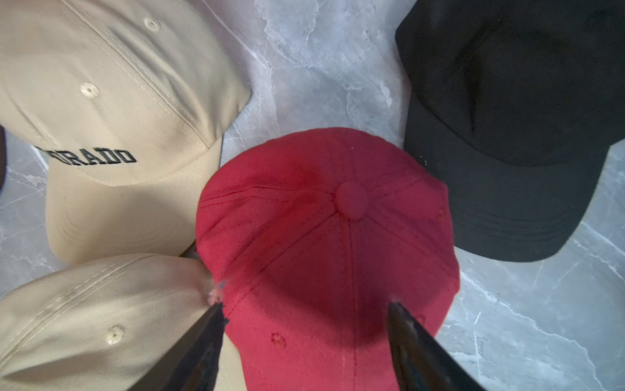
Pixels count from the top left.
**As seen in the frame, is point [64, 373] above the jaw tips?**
No

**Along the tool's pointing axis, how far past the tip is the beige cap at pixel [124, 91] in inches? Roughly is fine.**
4 inches

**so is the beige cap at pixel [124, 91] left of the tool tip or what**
Yes

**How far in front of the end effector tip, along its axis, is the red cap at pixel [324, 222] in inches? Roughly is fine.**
1 inch

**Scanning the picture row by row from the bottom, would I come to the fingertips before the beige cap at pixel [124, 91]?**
Yes

